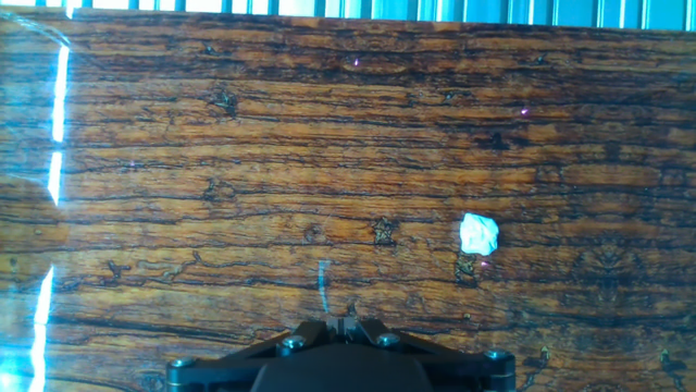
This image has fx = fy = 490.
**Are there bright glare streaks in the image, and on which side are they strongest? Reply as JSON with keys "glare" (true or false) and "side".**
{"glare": true, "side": "left"}

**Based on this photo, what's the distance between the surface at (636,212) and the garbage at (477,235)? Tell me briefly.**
The Euclidean distance from the surface at (636,212) to the garbage at (477,235) measures 139 mm.

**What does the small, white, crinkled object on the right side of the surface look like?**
A crumpled piece of paper

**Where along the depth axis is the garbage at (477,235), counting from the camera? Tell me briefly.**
The camera sees the garbage at (477,235) at a depth of 427 mm.

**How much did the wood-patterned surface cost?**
The photo doesn't show what the surface cost, so I can't tell.

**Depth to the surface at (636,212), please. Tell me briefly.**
The depth of the surface at (636,212) is 428 mm.

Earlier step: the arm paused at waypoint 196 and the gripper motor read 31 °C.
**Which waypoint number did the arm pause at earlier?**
Waypoint 196

